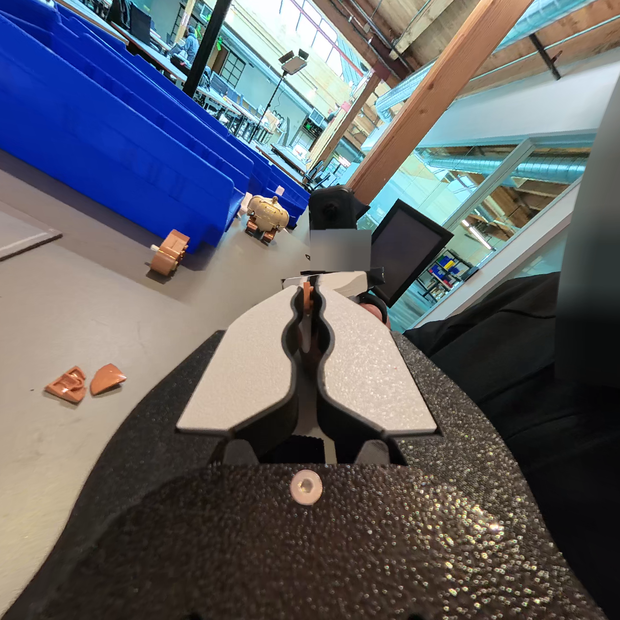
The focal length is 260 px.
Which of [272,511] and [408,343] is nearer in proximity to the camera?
[272,511]

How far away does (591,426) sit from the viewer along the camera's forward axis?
0.651ft

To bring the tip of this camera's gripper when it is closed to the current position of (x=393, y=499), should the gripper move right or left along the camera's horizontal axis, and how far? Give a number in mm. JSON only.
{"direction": "right", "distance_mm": 16}

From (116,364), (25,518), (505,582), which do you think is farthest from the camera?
(116,364)

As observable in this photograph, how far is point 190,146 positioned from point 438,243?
0.743 meters

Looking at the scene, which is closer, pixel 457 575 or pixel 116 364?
pixel 457 575

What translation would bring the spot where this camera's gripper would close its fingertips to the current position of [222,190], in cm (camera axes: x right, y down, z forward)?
(-8.7, -10.9, 11.8)

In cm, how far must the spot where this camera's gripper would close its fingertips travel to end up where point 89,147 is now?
26.0

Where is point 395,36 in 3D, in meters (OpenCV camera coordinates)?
(1.407, -4.513, 4.285)

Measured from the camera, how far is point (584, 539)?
16.5 centimetres

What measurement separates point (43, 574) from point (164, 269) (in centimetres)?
23.2

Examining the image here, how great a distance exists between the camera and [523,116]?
2.685m

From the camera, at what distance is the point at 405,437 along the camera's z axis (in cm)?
6.2

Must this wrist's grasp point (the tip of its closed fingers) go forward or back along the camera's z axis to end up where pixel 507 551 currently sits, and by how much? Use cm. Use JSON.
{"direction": "back", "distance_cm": 10.1}

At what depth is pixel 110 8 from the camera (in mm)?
3273

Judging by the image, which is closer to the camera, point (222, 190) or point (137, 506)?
point (137, 506)

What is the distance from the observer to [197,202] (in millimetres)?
269

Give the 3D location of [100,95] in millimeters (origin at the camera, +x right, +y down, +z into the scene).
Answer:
(-171, -175, 213)

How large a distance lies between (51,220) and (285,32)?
6.635 m

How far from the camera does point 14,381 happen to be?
0.129 meters

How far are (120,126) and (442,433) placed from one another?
0.319 m

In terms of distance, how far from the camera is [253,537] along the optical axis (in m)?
0.043

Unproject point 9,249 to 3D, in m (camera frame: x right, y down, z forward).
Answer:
(-0.199, -0.040, 0.172)

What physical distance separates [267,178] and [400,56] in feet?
18.167

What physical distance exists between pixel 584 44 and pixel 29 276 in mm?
4310

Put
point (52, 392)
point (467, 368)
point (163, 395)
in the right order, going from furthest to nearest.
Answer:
1. point (467, 368)
2. point (52, 392)
3. point (163, 395)

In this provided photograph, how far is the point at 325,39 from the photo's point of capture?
4.801 m
